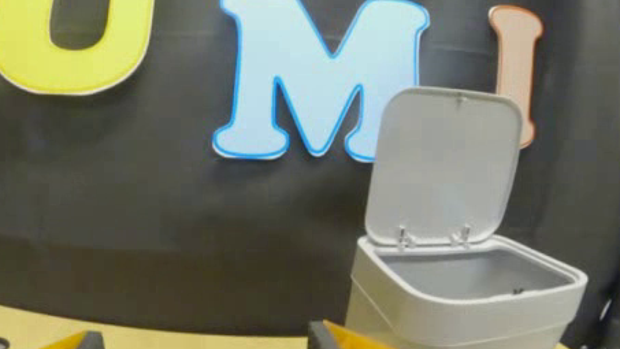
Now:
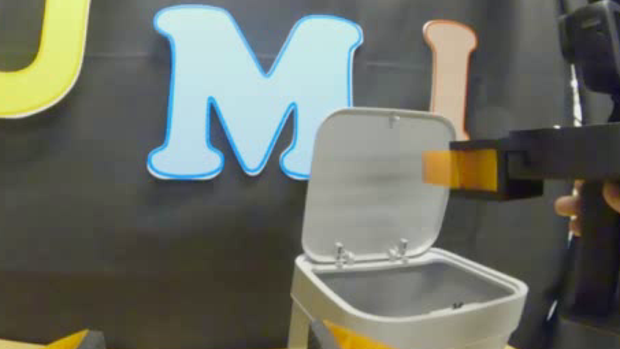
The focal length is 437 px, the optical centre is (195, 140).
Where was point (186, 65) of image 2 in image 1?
[253, 44]
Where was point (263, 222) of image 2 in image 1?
[327, 203]
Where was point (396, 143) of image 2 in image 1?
[461, 126]
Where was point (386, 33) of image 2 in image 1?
[452, 16]
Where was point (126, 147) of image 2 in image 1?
[192, 125]
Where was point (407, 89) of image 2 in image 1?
[473, 74]
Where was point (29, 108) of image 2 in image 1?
[96, 86]
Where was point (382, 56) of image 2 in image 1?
[448, 40]
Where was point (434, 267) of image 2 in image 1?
[495, 254]
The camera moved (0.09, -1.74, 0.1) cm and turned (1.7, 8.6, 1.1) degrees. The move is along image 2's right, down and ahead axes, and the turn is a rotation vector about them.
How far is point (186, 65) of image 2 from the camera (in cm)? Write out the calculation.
Same point in image 1: (253, 44)
Lens distortion: too large to triangulate
Depth by eye ≈ 74.9 cm
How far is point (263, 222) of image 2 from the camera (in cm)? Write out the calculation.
Same point in image 1: (327, 203)
Lens distortion: too large to triangulate
Depth by eye ≈ 78.0 cm
